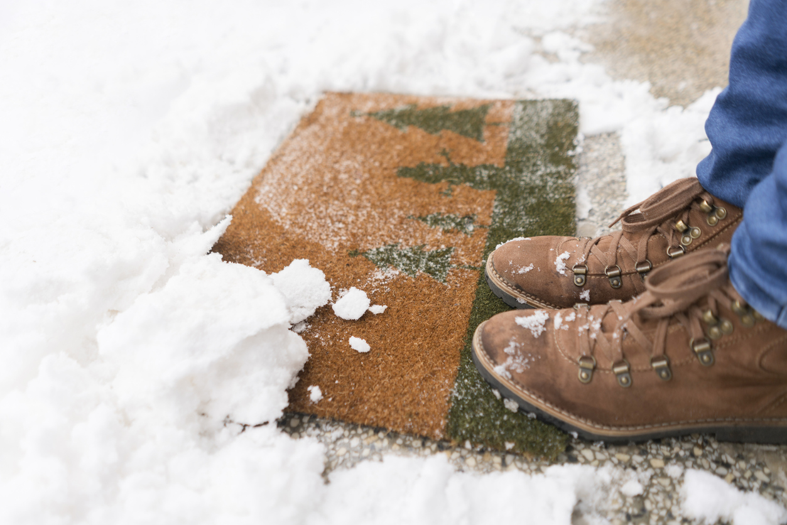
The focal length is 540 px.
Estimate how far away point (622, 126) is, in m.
0.828
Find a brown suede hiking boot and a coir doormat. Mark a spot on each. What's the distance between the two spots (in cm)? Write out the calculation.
Brown suede hiking boot: at (612, 254), depth ≈ 53.8 cm
Coir doormat: at (409, 250), depth ≈ 65.8 cm
Difference across the image ≈ 19.9 cm
Depth difference = 65.8 − 53.8 = 12.0 cm
Distance = √(difference across the image² + depth difference²) = √(19.9² + 12.0²) = 23.2 cm
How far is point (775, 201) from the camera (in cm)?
38.8
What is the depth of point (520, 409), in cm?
50.4
